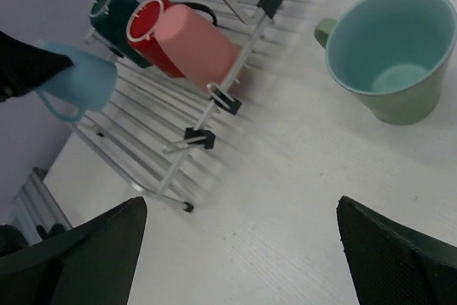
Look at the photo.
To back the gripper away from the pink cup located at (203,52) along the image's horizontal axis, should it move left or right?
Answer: right
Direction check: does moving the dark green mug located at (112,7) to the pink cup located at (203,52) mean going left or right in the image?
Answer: right
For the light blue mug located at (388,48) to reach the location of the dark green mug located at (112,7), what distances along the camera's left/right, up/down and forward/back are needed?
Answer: left 34.1 centimetres, up 10.1 centimetres and forward 13.0 centimetres
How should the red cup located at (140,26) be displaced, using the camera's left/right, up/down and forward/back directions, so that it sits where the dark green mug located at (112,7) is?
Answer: left 4.7 centimetres, up 3.7 centimetres and forward 2.0 centimetres
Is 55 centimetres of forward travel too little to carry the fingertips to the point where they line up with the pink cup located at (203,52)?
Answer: no
